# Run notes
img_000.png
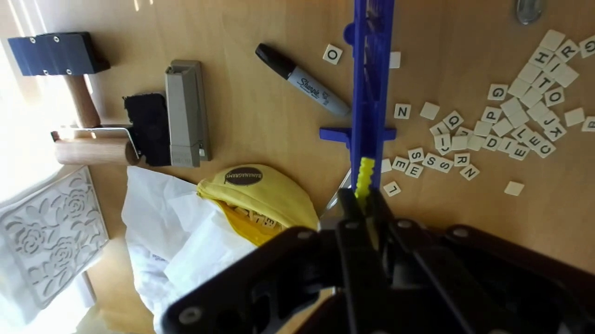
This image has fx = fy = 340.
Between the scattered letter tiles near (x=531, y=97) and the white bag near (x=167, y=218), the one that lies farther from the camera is the white bag.
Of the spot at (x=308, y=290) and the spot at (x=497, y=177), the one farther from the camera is the spot at (x=497, y=177).
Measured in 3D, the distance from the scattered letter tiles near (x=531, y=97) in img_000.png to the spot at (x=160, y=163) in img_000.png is 0.483 meters.
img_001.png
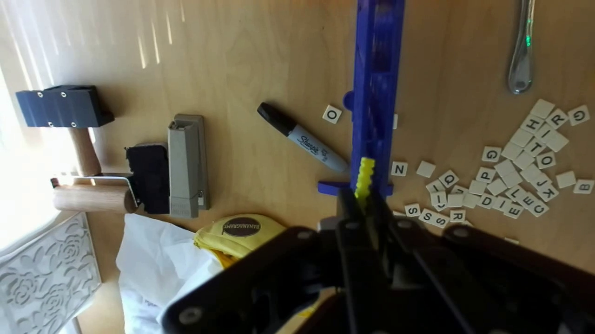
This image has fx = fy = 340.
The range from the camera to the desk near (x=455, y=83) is 0.392 meters.
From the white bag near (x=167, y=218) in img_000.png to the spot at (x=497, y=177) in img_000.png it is 0.480 meters.
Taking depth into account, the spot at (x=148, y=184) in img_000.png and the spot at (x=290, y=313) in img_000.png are 0.449 meters apart.
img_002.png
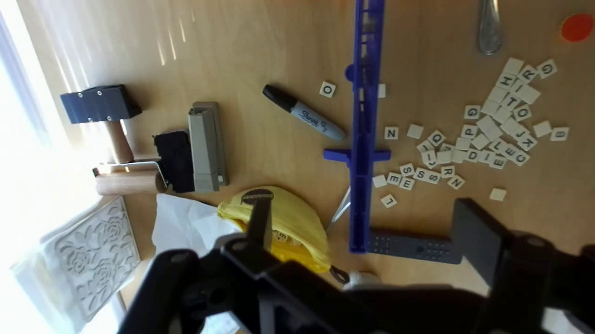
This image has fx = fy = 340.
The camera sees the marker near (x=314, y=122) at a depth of 0.492 meters.
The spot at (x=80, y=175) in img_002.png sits 0.587 meters from the camera.
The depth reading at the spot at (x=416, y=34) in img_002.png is 0.441 meters.
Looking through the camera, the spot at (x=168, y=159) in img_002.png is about 0.532 meters away.
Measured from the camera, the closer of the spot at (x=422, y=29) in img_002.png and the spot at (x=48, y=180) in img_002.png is the spot at (x=422, y=29) in img_002.png.
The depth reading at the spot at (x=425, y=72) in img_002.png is 0.458 meters.
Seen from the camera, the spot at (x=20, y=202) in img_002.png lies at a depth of 0.567 meters.
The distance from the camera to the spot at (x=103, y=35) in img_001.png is 0.416 meters.
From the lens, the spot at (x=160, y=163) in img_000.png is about 0.480 meters away.
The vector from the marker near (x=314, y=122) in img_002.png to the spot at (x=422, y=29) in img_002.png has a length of 0.185 meters.
